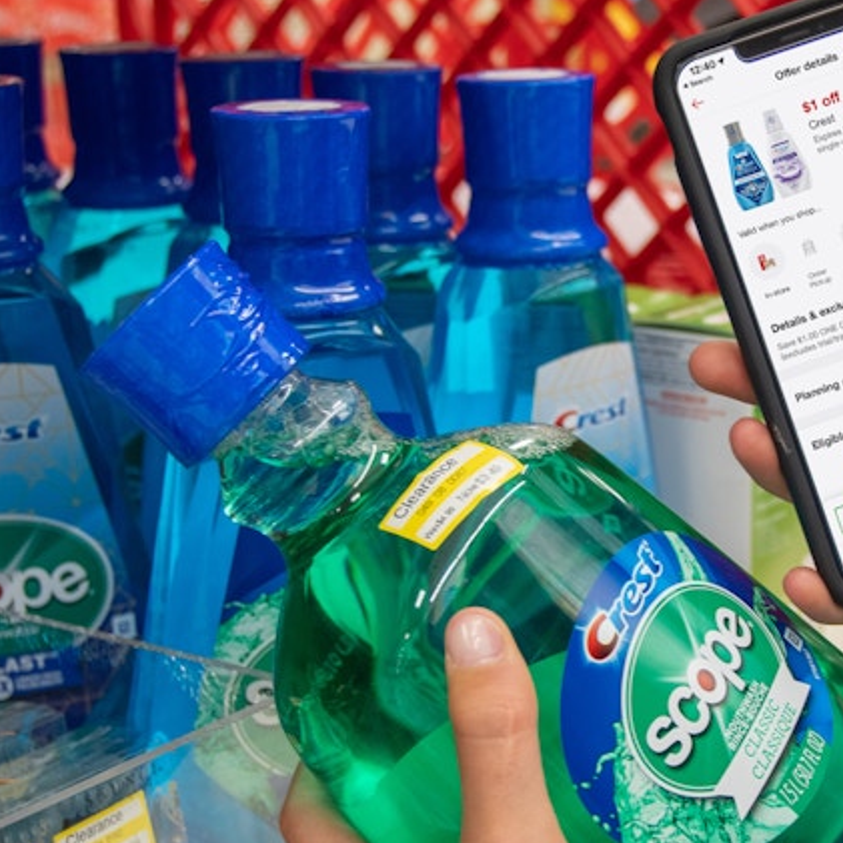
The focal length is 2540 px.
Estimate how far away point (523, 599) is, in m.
0.603
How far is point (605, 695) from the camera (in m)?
0.593
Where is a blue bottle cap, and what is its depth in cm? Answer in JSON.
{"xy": [197, 355], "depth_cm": 59.4}
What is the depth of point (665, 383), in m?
0.807
